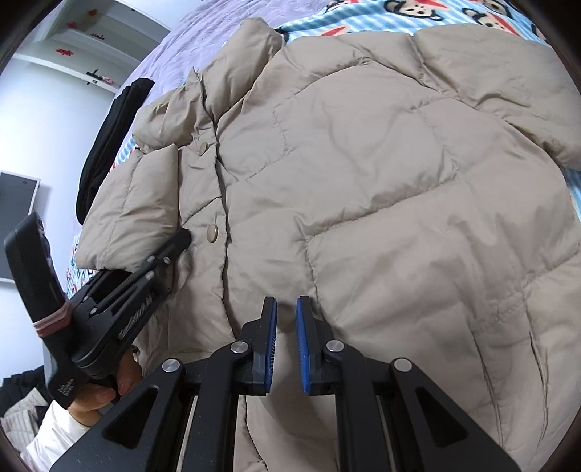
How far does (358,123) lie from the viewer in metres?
0.123

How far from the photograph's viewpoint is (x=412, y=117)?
0.105 m

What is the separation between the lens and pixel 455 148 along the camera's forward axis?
8.8 cm

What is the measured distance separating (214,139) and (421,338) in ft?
0.783

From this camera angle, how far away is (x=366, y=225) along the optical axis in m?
0.116

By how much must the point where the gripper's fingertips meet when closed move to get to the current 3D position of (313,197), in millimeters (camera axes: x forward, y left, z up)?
(5, -17, 67)

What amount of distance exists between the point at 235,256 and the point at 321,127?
0.110m

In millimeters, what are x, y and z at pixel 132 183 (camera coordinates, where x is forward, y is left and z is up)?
(175, 149, 63)

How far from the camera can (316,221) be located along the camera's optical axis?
13.0 cm

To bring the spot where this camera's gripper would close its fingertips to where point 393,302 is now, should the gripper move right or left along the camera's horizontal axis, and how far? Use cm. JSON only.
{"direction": "right", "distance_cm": 5.4}

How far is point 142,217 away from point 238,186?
92mm

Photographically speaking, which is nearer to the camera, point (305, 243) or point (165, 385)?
point (165, 385)

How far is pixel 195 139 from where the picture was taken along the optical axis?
21.8cm

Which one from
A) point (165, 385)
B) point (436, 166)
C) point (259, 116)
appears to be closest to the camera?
point (165, 385)

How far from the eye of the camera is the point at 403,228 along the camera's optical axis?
0.106 m

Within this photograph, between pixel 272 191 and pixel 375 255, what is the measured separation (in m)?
0.081

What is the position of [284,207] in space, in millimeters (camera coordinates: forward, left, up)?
(143, 0, 26)

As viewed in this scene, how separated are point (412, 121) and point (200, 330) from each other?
197 mm

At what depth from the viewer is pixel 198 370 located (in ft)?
0.226

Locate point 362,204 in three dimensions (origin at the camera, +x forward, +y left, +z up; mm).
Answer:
(119, -44, 24)

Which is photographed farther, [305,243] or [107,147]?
[107,147]

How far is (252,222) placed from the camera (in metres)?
0.153

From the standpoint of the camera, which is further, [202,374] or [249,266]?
[249,266]

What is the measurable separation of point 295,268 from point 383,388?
0.274ft

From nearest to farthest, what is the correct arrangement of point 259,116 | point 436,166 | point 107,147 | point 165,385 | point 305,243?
point 165,385
point 436,166
point 305,243
point 259,116
point 107,147

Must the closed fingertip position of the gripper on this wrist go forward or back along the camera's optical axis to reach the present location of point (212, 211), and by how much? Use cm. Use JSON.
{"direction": "forward", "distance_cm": 4.1}

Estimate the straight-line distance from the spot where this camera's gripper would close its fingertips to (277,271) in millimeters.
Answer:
23
